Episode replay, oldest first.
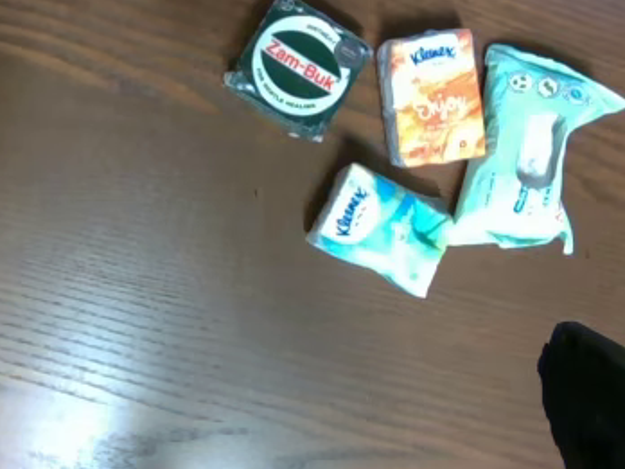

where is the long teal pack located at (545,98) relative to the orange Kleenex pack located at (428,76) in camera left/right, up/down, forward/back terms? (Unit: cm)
right: 7.0 cm, down: 1.1 cm, forward: 0.7 cm
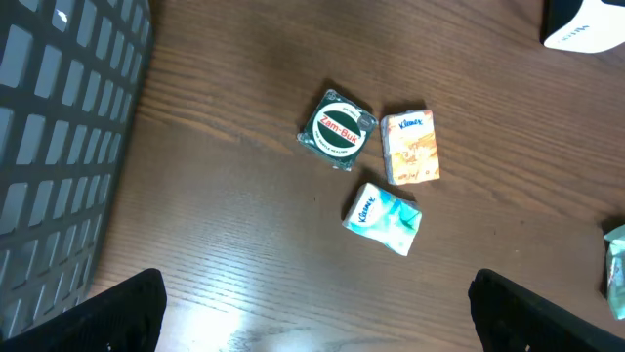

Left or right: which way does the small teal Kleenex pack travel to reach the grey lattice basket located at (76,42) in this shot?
left
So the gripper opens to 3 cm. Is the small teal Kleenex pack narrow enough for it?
no
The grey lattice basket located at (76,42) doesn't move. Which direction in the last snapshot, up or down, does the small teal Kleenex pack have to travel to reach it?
up
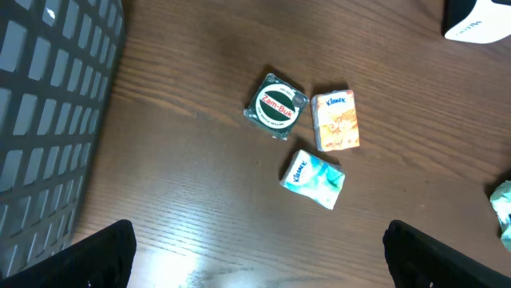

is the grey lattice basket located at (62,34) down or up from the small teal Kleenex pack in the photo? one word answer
up
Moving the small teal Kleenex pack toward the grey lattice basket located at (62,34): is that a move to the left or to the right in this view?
left
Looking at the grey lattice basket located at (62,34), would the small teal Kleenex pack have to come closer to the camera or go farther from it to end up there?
closer
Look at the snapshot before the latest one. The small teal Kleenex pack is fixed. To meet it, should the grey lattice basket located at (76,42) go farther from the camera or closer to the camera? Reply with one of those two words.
farther
